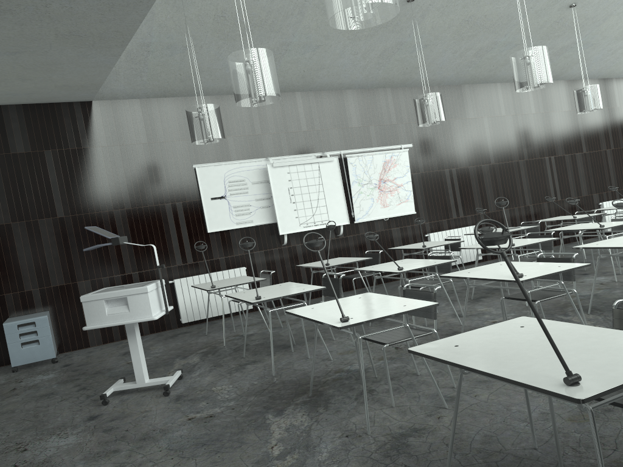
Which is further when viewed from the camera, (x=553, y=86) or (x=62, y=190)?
(x=553, y=86)

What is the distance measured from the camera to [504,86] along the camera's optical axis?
10.3 meters

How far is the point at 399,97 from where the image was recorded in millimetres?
9293

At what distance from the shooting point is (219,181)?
787 cm

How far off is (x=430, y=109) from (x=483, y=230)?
10.1ft

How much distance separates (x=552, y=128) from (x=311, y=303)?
627cm

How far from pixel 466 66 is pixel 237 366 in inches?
266

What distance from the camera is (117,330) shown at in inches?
287

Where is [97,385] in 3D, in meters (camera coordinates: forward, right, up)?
(5.16, -2.04, -1.45)

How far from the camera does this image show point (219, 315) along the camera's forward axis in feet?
25.5

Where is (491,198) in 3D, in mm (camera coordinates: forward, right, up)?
(9976, 3336, 647)

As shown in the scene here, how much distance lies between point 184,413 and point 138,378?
2.86ft

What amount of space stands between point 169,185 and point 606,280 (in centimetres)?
581

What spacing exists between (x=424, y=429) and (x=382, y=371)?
1171mm

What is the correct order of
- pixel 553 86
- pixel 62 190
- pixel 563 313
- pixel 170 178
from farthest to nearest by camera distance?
pixel 553 86 > pixel 170 178 > pixel 62 190 > pixel 563 313

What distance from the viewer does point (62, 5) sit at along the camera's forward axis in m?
2.70

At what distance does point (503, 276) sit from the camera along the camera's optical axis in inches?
155

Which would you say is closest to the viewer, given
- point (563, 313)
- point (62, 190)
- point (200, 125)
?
point (563, 313)

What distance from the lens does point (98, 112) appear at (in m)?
7.30

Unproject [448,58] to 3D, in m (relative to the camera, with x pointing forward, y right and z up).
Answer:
(8.78, 2.22, 2.85)

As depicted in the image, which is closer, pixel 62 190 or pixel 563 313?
pixel 563 313

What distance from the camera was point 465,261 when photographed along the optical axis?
9.57 m

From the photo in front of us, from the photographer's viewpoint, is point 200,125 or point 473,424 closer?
point 473,424
